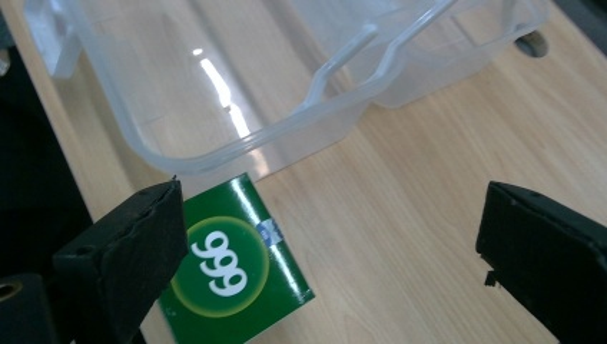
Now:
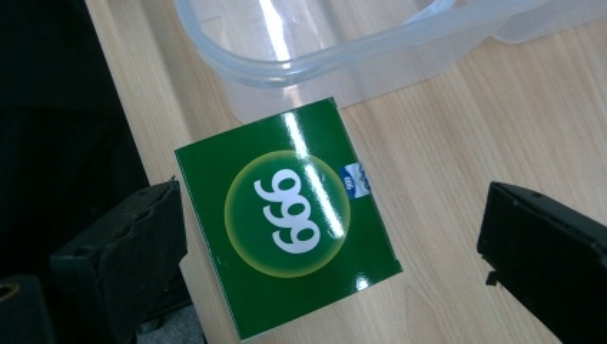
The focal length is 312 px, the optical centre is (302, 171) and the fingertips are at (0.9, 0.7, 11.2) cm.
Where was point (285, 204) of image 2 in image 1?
[217, 258]
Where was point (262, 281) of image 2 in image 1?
[204, 323]
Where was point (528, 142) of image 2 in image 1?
[425, 179]
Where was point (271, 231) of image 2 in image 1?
[208, 281]
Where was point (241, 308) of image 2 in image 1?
out of view
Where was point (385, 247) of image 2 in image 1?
[300, 280]
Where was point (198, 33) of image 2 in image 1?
[137, 143]
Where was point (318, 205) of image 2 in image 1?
[243, 255]
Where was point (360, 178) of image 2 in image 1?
[273, 229]
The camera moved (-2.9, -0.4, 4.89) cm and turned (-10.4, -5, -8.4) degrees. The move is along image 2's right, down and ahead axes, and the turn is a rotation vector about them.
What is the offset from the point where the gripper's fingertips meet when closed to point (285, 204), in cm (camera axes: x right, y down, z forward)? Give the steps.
Same point in image 1: (217, 258)
Lens distortion: small
With the camera's turn undone = (217, 258) rotated by (10.4, 5, 8.4) degrees = (241, 188)
Disparity in x = 241 − 285 = -44 px
Pixels from centre = 241 − 302 = -61 px
Depth = (focal length × move right − pixels from centre × move ahead) / disparity = (312 × (-2.9) − (-61) × 4.89) / (-44) = (-904.8 − (-298.29)) / (-44) = -606.51 / (-44) = 13.8 cm
Right of the camera = (x − centre x) × depth / focal length = (285 − 302) × 13.8 / 312 = -0.8 cm
Down from the camera = (y − centre y) × depth / focal length = (204 − 171) × 13.8 / 312 = 1.5 cm
Offset = (right, down, depth) − fingertips = (-0.8, 1.5, 13.8) − (0.9, 0.7, 11.2) = (-1.7, 0.8, 2.6) cm
Would the fingertips close on that exact spot? no
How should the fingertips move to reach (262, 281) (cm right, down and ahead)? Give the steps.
Same point in image 1: (204, 323)
Lens distortion: small
With the camera's turn undone = (204, 323) rotated by (10.4, 5, 8.4) degrees = (223, 243)
Disparity in x = 223 − 262 = -39 px
Pixels from centre = 223 − 302 = -79 px
Depth = (focal length × move right − pixels from centre × move ahead) / disparity = (312 × (-2.9) − (-79) × 4.89) / (-39) = (-904.8 − (-386.31)) / (-39) = -518.49 / (-39) = 13.3 cm
Right of the camera = (x − centre x) × depth / focal length = (262 − 302) × 13.3 / 312 = -1.7 cm
Down from the camera = (y − centre y) × depth / focal length = (281 − 171) × 13.3 / 312 = 4.7 cm
Offset = (right, down, depth) − fingertips = (-1.7, 4.7, 13.3) − (0.9, 0.7, 11.2) = (-2.6, 4.0, 2.1) cm
Would the fingertips close on that exact spot? no
